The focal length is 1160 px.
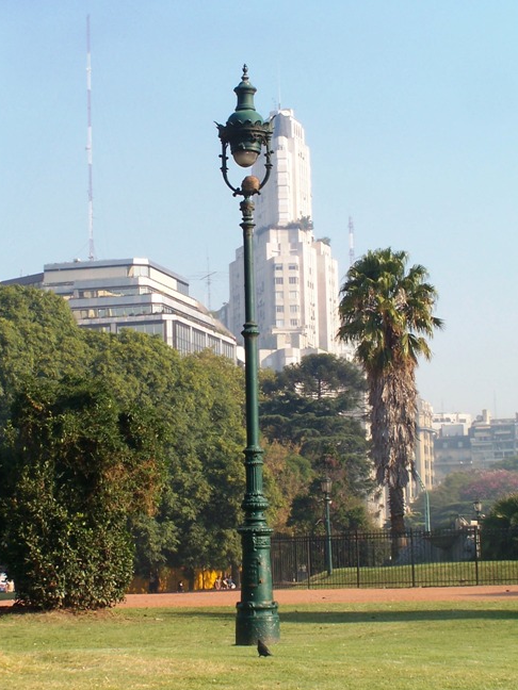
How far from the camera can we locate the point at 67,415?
20019 mm

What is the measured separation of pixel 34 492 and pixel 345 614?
19.6 ft

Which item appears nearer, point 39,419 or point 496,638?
point 496,638

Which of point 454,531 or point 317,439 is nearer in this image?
point 454,531

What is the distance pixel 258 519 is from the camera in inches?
541

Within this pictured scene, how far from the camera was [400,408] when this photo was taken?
131 feet

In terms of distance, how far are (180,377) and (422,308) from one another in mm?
23085

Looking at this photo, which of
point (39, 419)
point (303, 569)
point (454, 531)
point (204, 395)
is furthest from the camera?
point (204, 395)

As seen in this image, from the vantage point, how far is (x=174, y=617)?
2112cm

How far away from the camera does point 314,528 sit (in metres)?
57.6

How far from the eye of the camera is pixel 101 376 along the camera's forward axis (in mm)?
54842

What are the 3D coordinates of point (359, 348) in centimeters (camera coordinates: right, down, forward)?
(343, 13, 3963)

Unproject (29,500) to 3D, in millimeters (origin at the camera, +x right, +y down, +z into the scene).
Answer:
(-3901, 2652, 19687)

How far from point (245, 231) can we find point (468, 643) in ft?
19.5

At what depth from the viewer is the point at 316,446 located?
7799cm

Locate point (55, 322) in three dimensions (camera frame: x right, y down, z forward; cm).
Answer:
(-1095, -124, 6253)

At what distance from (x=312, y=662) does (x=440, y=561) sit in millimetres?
26893

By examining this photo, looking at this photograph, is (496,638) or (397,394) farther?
(397,394)

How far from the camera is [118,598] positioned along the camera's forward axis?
2075cm

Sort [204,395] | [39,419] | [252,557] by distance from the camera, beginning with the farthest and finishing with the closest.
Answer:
[204,395]
[39,419]
[252,557]

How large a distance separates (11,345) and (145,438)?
1488 inches

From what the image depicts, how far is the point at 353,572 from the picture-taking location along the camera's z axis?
120 ft

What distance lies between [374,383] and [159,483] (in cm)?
1998
